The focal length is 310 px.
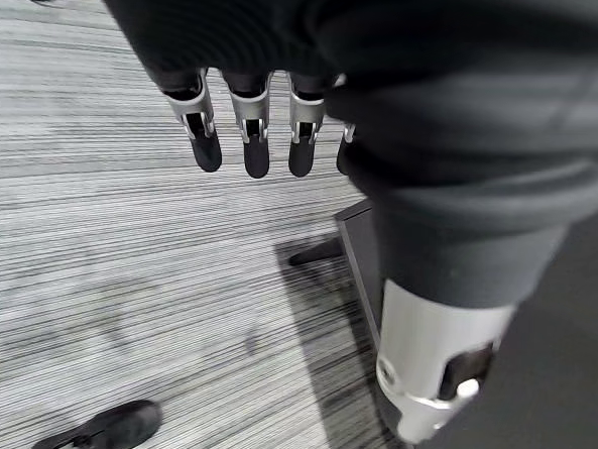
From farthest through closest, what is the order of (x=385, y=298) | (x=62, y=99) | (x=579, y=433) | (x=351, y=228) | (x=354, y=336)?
1. (x=354, y=336)
2. (x=62, y=99)
3. (x=351, y=228)
4. (x=579, y=433)
5. (x=385, y=298)

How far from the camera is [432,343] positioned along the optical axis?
75 millimetres

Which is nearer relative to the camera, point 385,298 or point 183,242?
point 385,298

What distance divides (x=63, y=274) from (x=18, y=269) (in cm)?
6.0

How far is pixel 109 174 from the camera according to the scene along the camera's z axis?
0.587m

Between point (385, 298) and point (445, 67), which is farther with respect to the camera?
point (385, 298)

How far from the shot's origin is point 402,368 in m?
0.083

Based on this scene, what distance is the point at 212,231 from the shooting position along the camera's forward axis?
0.640 metres

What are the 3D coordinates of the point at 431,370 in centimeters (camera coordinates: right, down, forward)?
(3.3, 3.7, 7.8)

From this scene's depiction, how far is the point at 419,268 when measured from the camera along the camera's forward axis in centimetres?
6.8

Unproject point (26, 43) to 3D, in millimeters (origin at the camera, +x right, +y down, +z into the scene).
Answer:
(-499, -331, 585)

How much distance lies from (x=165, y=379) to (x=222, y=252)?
0.809ft

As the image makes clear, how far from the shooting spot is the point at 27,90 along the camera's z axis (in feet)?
1.859

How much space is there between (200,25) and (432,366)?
0.094 metres

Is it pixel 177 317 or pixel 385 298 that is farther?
pixel 177 317

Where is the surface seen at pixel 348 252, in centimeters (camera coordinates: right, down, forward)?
(8.1, 4.7, 51.1)

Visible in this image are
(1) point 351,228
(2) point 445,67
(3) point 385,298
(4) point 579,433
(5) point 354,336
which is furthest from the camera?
(5) point 354,336

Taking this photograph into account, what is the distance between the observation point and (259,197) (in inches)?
27.82

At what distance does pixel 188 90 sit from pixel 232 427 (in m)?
0.615

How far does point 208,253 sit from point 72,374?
28.6cm

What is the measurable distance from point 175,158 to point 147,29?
626 mm

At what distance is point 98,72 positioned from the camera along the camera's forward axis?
2.057 ft

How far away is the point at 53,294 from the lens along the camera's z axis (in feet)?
1.647
